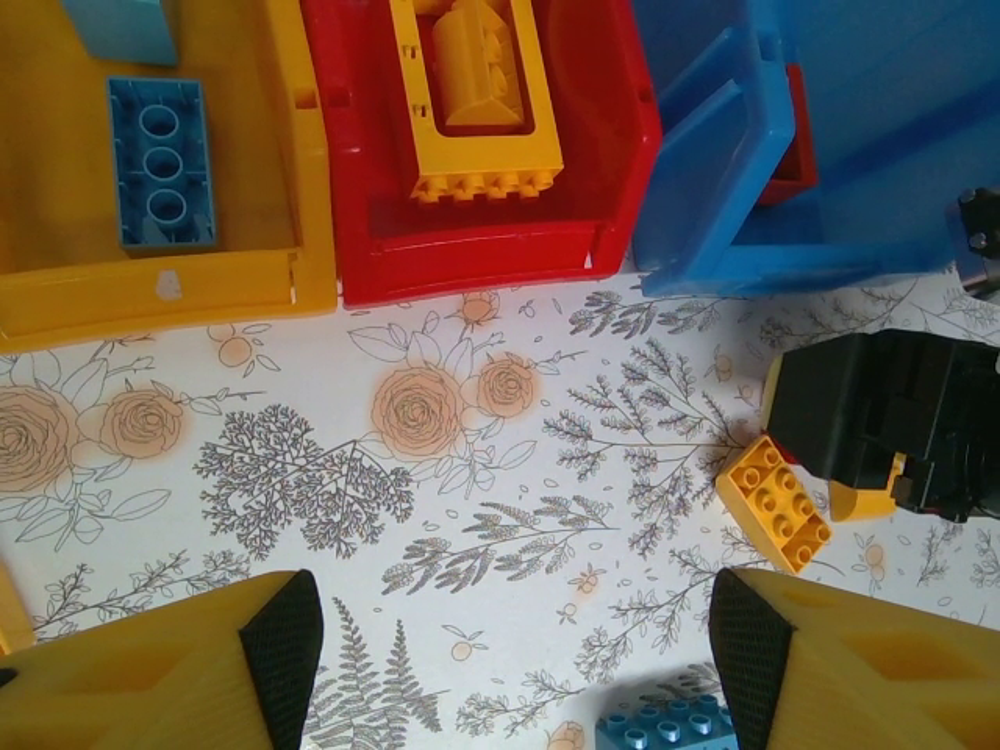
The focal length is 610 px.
Do you know how wide the yellow brick located at (758, 488) is, in inches? Leave out the unit.
1.4
distance camera the small red plastic bin located at (400, 249)
(in inches) Leave out the unit.
8.8
Length of the yellow brick located at (758, 488) (longest side), in inches? Leave out the unit.
2.4
I want to know how far the yellow brick located at (758, 488) is from the camera. (in inches) Leave out the unit.
11.5
Which is nearer in depth, the yellow container located at (71, 285) or the blue bin located at (900, 71)?
yellow container
